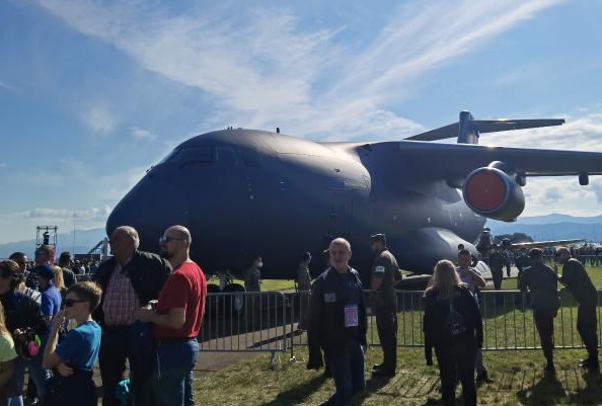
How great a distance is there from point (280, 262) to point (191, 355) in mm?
8625

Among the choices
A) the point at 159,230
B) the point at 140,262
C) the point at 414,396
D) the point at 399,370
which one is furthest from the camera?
the point at 159,230

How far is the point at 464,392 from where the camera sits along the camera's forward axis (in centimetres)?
558

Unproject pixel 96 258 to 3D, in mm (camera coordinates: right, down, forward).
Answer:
(-7107, 1931, 20694)

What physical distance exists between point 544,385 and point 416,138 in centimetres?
2408

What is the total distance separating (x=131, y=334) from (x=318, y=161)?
9.40 meters

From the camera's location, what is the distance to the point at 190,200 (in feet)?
37.8

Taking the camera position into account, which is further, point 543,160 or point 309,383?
point 543,160

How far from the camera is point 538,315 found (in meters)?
7.72

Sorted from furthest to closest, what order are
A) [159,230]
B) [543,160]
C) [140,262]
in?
[543,160]
[159,230]
[140,262]

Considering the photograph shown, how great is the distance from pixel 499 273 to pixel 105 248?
1307cm

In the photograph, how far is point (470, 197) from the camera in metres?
13.2

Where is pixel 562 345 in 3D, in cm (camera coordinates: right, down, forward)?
(434, 238, 867)

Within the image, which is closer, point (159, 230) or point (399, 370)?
point (399, 370)

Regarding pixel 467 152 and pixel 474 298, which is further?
pixel 467 152

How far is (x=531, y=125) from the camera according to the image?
25935 millimetres

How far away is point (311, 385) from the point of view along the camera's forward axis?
758 cm

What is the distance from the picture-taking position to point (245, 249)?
12252mm

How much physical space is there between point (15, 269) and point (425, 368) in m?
5.51

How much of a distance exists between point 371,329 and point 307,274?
9.33ft

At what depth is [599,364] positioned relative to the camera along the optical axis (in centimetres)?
781

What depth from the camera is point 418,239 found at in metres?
16.2

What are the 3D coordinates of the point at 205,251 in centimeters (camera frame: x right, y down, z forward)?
(-194, 100, 1184)
